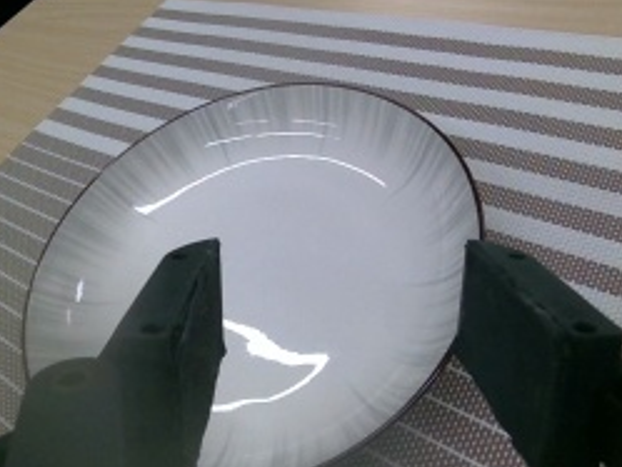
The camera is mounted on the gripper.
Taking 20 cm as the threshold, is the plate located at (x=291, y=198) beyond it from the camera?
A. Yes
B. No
A
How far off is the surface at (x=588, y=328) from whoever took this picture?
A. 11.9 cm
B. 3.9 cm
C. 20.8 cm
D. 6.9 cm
D
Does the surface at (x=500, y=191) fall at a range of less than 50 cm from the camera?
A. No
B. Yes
B
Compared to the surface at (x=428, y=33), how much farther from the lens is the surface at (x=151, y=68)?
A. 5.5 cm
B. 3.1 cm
A
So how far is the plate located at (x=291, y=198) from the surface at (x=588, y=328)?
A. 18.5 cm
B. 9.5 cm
A
